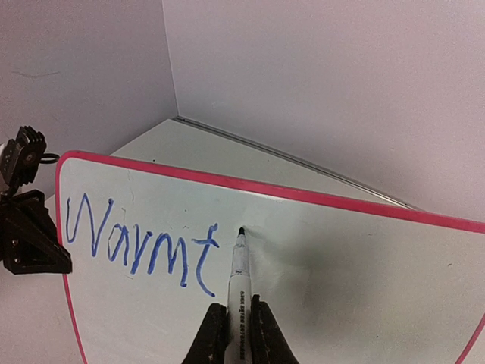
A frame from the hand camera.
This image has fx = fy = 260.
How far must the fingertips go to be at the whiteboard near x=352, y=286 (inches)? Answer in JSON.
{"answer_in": 2.9}

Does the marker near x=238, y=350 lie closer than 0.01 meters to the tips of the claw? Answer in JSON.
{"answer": false}

